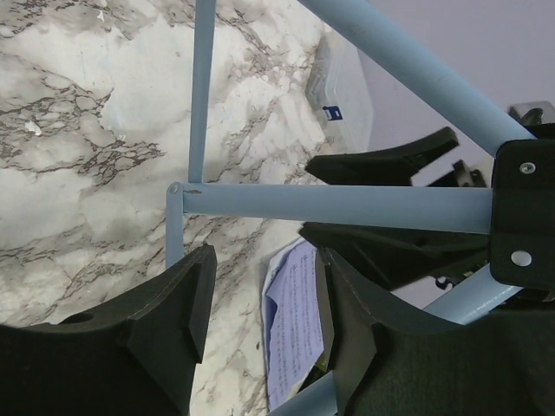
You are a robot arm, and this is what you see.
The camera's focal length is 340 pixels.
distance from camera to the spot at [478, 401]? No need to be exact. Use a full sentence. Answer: Seen from the camera, the spot at [478, 401] lies at a depth of 4 cm.
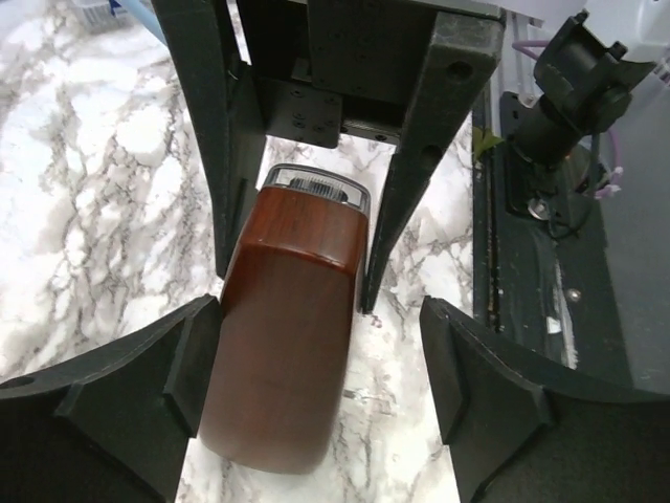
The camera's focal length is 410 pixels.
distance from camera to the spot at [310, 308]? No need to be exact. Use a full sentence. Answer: Seen from the camera, the spot at [310, 308] lies at a depth of 13 cm.
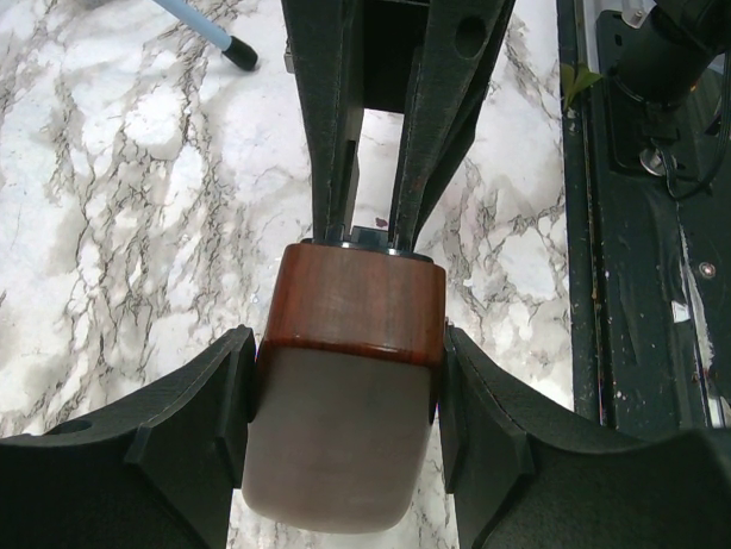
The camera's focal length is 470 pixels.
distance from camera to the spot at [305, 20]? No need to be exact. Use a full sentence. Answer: Seen from the camera, the spot at [305, 20] lies at a depth of 12 cm.
